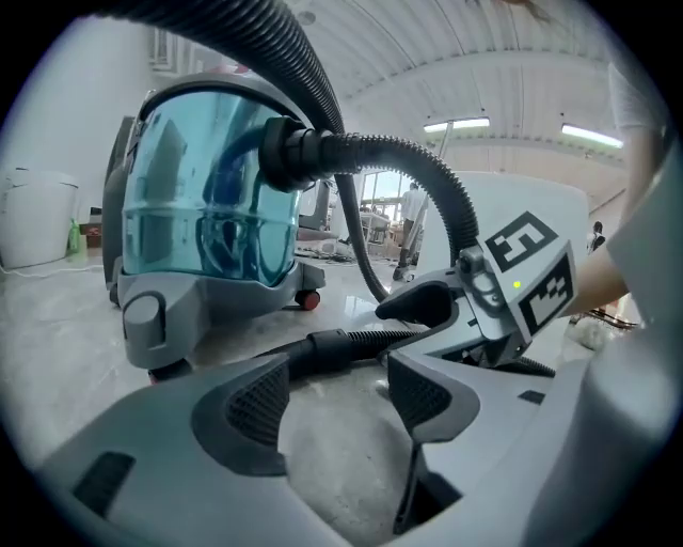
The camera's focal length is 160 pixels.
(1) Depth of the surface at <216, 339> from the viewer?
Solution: 183 mm
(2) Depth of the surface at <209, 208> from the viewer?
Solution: 137 mm
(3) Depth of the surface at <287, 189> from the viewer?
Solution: 190 mm
